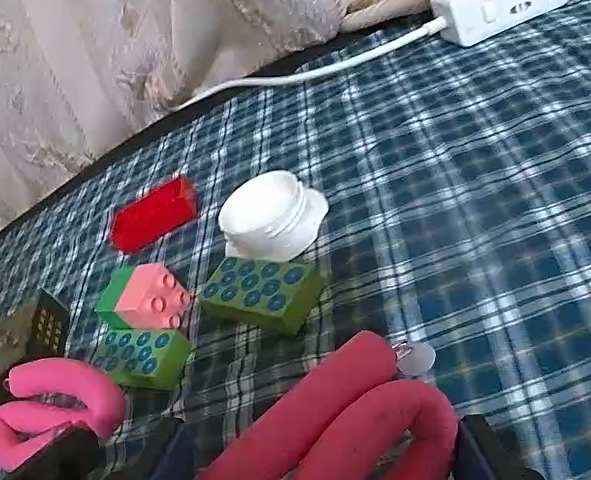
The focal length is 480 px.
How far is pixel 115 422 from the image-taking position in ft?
0.540

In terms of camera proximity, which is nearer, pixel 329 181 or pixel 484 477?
pixel 484 477

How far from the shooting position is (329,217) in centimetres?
26.5

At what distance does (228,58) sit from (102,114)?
0.155 metres

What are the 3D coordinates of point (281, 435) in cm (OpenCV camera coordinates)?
(-0.4, 4.4, 10.3)

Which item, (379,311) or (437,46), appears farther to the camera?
(437,46)

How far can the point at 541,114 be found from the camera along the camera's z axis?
0.804ft

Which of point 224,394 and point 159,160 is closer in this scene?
point 224,394

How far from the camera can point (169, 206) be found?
322 millimetres

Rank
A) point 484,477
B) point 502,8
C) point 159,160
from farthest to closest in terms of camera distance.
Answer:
point 159,160, point 502,8, point 484,477

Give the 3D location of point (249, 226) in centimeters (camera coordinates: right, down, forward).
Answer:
(-2.5, -0.7, 25.9)

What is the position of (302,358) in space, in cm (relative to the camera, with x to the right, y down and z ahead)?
(0.3, 5.1, 20.3)

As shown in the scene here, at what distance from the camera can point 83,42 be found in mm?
434

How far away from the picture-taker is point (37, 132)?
0.504 meters

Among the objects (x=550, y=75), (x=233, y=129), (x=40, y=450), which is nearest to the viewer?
(x=40, y=450)

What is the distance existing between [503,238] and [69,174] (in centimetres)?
52.9

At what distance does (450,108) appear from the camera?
0.288 metres

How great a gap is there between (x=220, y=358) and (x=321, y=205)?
0.102 meters

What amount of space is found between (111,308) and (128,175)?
24.0cm

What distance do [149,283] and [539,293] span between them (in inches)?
7.44

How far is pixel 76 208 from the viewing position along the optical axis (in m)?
0.471

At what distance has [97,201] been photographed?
45.0 centimetres

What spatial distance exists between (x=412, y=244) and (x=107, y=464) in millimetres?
187
